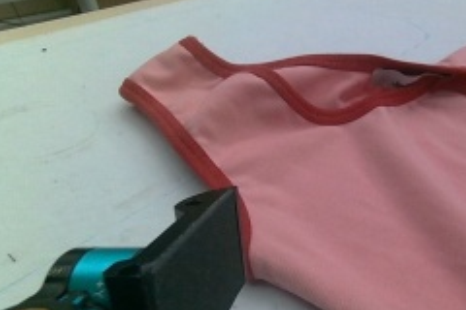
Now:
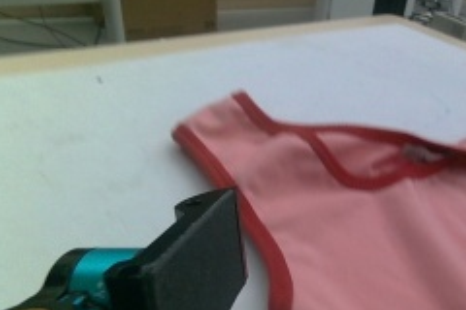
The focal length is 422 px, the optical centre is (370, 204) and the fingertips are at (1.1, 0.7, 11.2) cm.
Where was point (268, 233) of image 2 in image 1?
[225, 177]
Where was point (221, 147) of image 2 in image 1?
[171, 98]
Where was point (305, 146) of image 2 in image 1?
[262, 83]
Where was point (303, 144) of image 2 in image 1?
[260, 82]
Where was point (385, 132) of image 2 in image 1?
[351, 59]
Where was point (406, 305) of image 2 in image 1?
[384, 234]
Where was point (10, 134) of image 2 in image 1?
out of view
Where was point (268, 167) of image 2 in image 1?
[223, 111]
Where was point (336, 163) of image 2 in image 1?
[300, 99]
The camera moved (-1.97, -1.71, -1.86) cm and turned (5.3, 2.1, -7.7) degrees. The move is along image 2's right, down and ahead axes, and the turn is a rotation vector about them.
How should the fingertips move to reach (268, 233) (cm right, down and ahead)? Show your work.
Same point in image 1: (225, 177)
Lens distortion: small
Corrected for the turn = (225, 177) rotated by (-5.3, -2.1, 7.7) degrees = (210, 195)
Parallax in x = 210 − 268 = -58 px
Pixels from centre = 210 − 370 = -160 px
Depth = (focal length × move right − pixels from centre × move ahead) / parallax = (422 × (-1.97) − (-160) × (-1.86)) / (-58) = (-831.34 − 297.6) / (-58) = -1128.94 / (-58) = 19.5 cm
Right of the camera = (x − centre x) × depth / focal length = (268 − 370) × 19.5 / 422 = -4.7 cm
Down from the camera = (y − centre y) × depth / focal length = (233 − 204) × 19.5 / 422 = 1.3 cm
From the fingertips = (right, down, depth) − fingertips = (-4.7, 1.3, 19.5) − (1.1, 0.7, 11.2) = (-5.8, 0.6, 8.3) cm
Between the fingers? no
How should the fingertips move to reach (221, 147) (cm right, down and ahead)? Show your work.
Same point in image 1: (171, 98)
Lens distortion: small
Corrected for the turn = (171, 98) rotated by (-5.3, -2.1, 7.7) degrees = (170, 111)
Parallax in x = 170 − 221 = -51 px
Pixels from centre = 170 − 370 = -200 px
Depth = (focal length × move right − pixels from centre × move ahead) / parallax = (422 × (-1.97) − (-200) × (-1.86)) / (-51) = (-831.34 − 372) / (-51) = -1203.34 / (-51) = 23.6 cm
Right of the camera = (x − centre x) × depth / focal length = (221 − 370) × 23.6 / 422 = -8.3 cm
Down from the camera = (y − centre y) × depth / focal length = (147 − 204) × 23.6 / 422 = -3.2 cm
From the fingertips = (right, down, depth) − fingertips = (-8.3, -3.2, 23.6) − (1.1, 0.7, 11.2) = (-9.4, -3.9, 12.4) cm
Between the fingers? no
